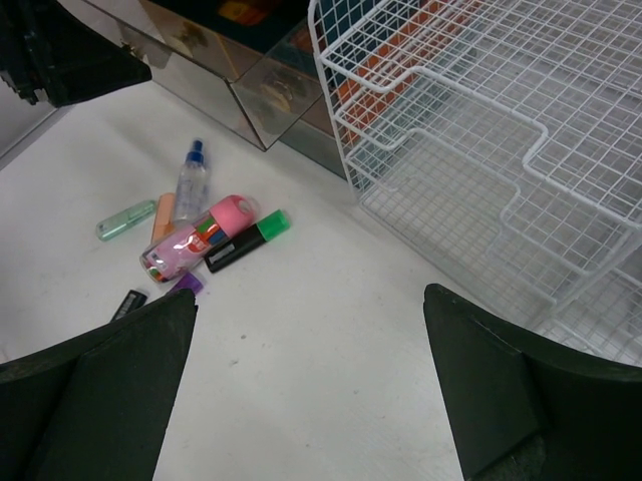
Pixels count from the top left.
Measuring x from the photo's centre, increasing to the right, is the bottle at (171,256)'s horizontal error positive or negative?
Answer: negative
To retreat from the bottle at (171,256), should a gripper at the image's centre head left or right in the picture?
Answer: right
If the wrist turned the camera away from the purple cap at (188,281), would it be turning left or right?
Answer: right
